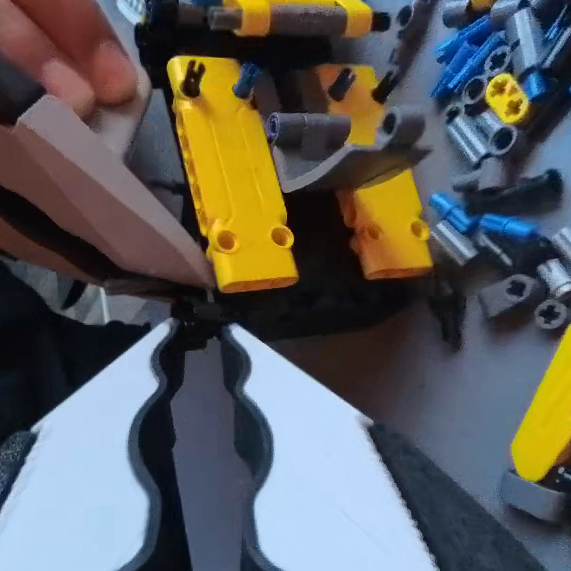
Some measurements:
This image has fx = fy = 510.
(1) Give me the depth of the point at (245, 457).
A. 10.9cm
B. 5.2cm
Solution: A
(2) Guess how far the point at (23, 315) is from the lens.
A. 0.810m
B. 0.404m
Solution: B
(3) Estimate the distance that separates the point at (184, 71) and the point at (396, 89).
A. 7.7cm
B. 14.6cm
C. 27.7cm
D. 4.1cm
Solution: A
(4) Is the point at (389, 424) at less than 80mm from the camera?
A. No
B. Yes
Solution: A
